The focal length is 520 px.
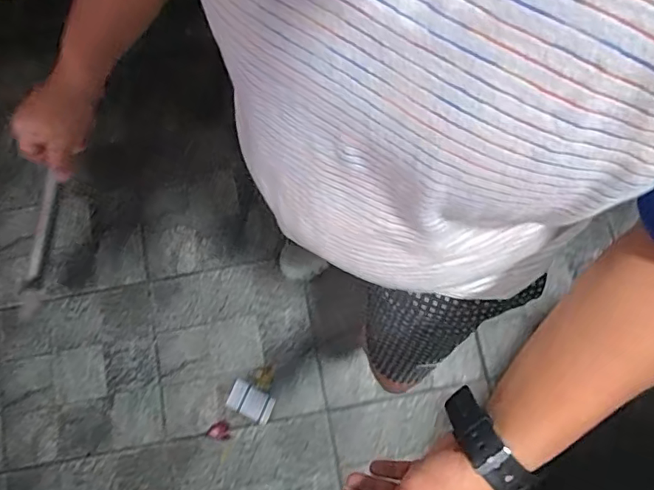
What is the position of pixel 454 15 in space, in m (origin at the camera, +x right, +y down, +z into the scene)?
(0.046, -0.084, 0.189)

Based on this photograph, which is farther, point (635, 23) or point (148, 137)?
point (148, 137)

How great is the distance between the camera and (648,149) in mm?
192

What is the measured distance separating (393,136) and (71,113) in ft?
1.228

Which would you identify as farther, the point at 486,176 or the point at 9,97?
the point at 9,97

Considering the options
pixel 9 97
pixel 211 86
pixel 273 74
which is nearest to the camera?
pixel 273 74

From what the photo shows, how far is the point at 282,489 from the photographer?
122.8 cm

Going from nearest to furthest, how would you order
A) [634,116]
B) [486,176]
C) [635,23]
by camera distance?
[635,23] < [634,116] < [486,176]

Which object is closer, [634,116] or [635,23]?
[635,23]

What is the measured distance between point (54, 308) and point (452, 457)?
1218 mm

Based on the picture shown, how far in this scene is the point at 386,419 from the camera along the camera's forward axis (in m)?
1.255

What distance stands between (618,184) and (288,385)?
114.4 centimetres

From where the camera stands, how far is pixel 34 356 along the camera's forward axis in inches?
51.18

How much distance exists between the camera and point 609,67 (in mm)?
171

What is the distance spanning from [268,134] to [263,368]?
3.403 ft

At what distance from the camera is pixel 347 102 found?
249 millimetres

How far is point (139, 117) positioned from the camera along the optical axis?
139.8 cm

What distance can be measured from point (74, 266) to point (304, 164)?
119.4 cm

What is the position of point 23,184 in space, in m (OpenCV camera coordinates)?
(-0.851, -0.171, 1.453)

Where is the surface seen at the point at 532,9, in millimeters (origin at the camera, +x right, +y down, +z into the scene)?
(68, -78, 171)

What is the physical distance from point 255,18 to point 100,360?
124.2 cm

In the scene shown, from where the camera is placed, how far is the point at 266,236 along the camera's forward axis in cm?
132.7

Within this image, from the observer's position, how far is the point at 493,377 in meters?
1.227
